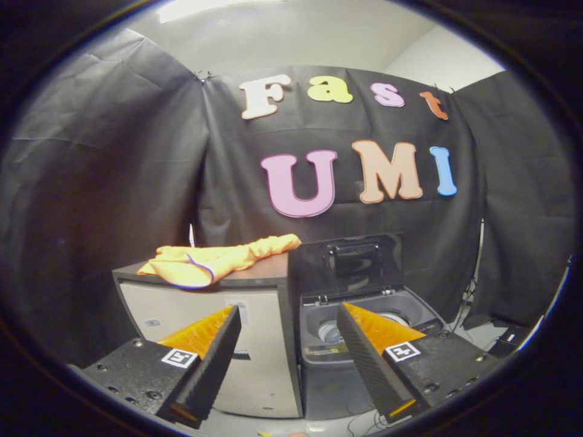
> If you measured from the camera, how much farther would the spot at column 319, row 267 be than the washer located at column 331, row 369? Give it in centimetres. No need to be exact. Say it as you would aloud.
Twenty-six centimetres
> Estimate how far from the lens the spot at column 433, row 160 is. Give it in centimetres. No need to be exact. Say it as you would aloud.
Seventy-six centimetres
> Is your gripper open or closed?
My gripper is open.
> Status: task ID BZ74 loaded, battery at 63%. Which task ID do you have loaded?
BZ74
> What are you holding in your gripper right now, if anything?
Nothing
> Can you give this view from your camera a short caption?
Laundry setup before a black curtain
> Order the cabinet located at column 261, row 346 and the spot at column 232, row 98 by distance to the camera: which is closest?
The cabinet located at column 261, row 346
